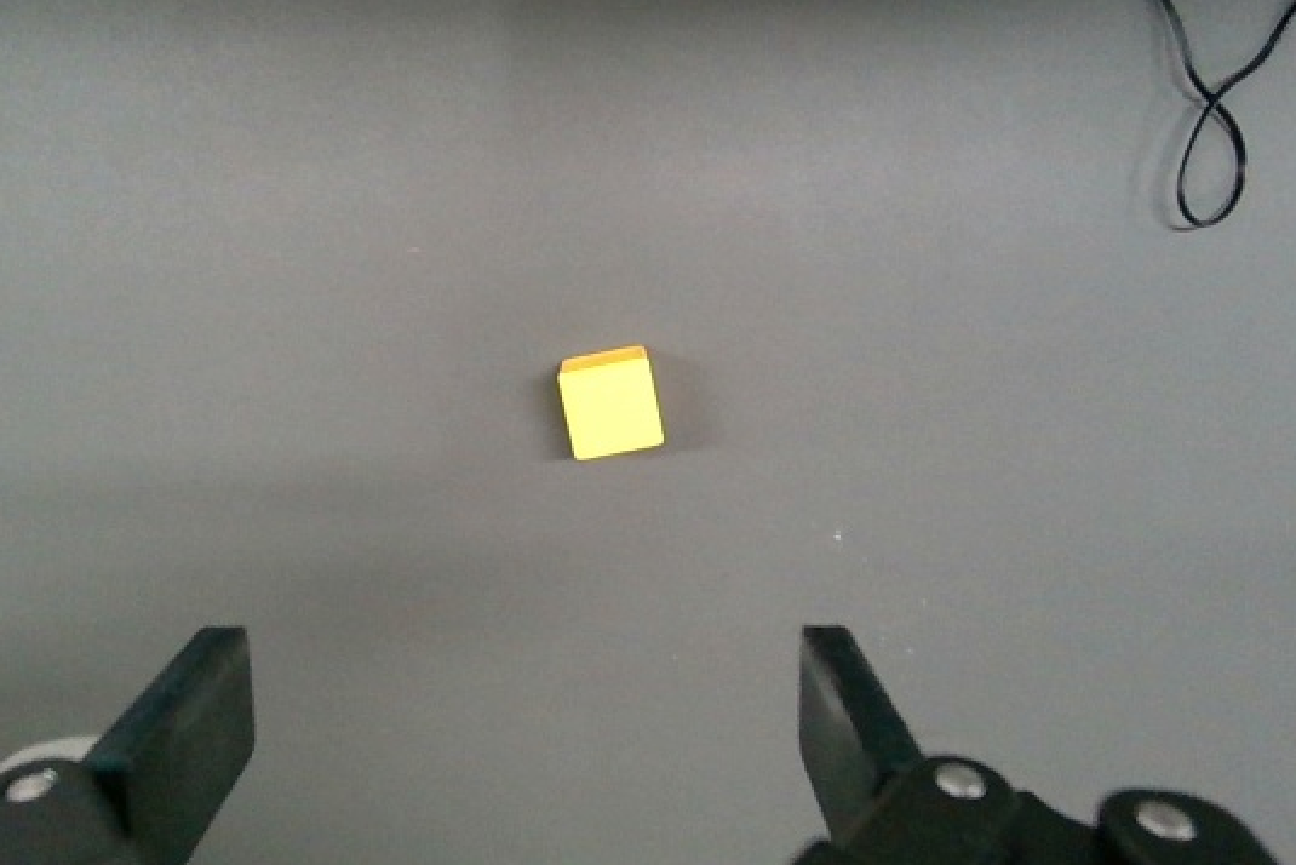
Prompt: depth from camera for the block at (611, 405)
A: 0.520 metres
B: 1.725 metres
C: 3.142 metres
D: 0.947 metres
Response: A

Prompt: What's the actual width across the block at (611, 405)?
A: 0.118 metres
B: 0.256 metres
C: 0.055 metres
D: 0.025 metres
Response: C

